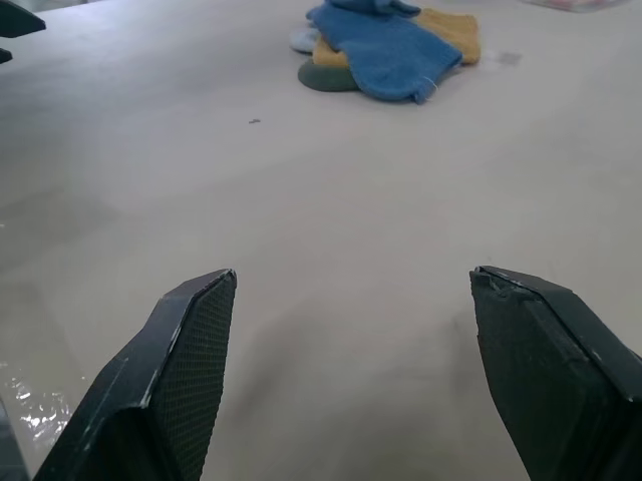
Measured from the camera, the closer of the spot at pixel [453, 49] and the spot at pixel [616, 351] is the spot at pixel [616, 351].
Judging by eye, the spot at pixel [103, 218] is 7.8 inches from the camera.
From where the picture was taken, the spot at pixel [395, 29] is about 12.8 inches away.
The distance from the camera to the spot at pixel [339, 74] is 11.9 inches.
